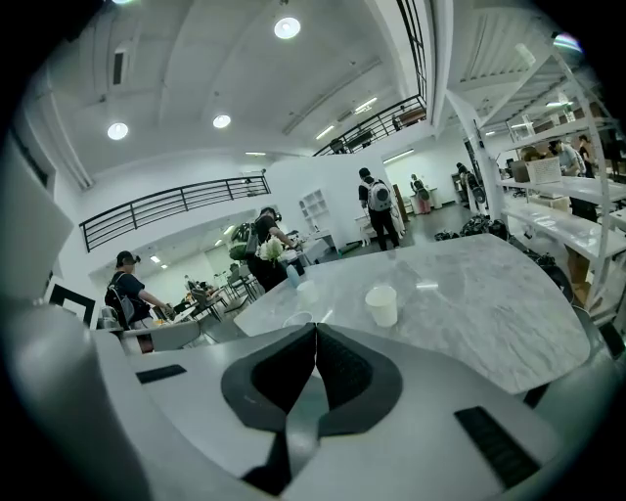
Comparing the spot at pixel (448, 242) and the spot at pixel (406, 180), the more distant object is the spot at pixel (406, 180).
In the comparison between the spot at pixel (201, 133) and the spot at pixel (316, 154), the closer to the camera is the spot at pixel (201, 133).
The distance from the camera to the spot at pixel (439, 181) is three hundred eighty centimetres.
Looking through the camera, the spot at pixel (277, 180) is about four hundred seventy-nine centimetres away.
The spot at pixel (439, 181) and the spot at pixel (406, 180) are one hundred fifteen centimetres apart.
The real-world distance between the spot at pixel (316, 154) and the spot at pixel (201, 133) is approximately four hundred sixteen centimetres.
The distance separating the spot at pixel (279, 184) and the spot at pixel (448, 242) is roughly five hundred twenty-two centimetres.
